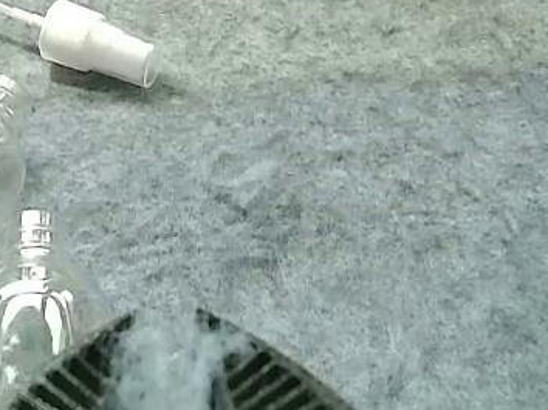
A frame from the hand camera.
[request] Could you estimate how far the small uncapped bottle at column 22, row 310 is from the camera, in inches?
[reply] 6.9 inches, roughly.
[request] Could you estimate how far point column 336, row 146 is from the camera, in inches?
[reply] 9.9 inches, roughly.
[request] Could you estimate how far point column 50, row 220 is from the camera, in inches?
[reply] 8.6 inches, roughly.
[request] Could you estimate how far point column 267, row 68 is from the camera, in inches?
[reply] 10.7 inches, roughly.
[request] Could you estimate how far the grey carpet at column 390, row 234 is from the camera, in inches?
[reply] 9.1 inches, roughly.
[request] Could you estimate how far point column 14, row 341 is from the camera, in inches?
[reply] 7.4 inches, roughly.
